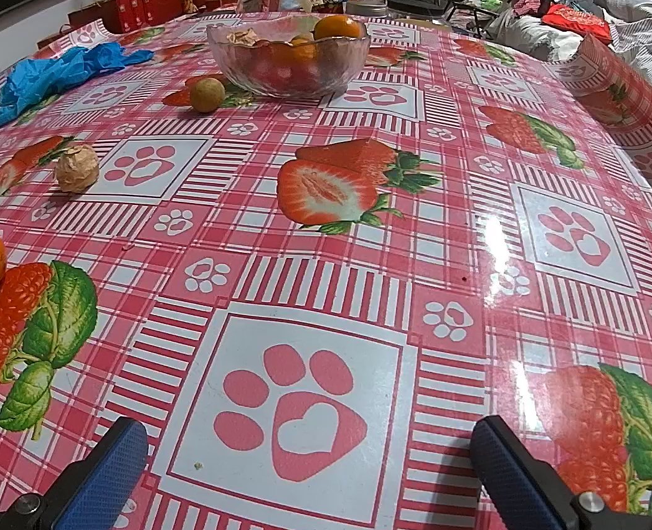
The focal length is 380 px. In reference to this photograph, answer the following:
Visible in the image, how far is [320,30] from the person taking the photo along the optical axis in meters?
0.267

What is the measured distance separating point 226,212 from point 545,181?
191 mm

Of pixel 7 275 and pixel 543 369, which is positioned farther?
pixel 7 275

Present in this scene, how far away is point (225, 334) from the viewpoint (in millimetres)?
131

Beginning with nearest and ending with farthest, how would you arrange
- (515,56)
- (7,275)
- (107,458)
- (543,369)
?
(107,458), (543,369), (7,275), (515,56)

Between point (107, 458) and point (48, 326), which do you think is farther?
point (48, 326)

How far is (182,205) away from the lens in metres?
0.181

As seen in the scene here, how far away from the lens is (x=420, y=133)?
237mm

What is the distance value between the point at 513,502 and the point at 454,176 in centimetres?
17.1

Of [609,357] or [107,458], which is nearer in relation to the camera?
[107,458]

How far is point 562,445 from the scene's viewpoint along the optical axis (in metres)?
0.104

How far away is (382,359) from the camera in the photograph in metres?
0.127

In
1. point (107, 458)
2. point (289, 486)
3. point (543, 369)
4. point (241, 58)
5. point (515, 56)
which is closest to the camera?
point (107, 458)

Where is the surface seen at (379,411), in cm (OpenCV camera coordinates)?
(1.7, 4.6, 11.4)

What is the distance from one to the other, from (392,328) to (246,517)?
81mm

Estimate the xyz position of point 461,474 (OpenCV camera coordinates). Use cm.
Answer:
(4.3, 6.3, 10.0)

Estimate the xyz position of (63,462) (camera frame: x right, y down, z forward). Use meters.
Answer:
(-0.088, 0.064, 0.094)

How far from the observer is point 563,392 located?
0.387 feet

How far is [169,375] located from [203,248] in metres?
0.061

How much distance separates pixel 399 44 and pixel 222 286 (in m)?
0.394

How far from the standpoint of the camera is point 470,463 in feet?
0.335

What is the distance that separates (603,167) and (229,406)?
1.018 ft

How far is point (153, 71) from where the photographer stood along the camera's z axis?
342mm
